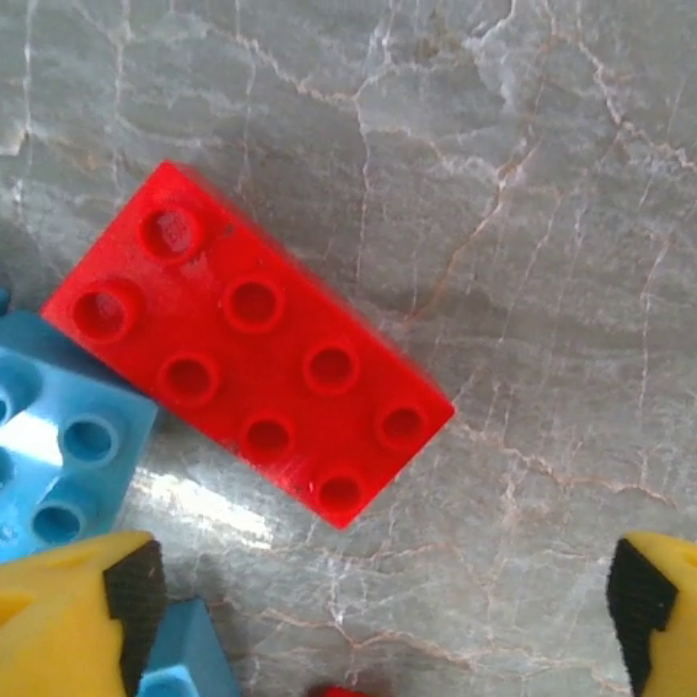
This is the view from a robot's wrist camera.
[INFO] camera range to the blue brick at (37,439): 9.2 centimeters
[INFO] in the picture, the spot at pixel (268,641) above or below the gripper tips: below
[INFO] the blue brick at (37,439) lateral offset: left 5.7 centimeters
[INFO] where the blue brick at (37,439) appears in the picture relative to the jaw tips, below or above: above
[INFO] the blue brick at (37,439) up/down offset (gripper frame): up 1.8 centimeters
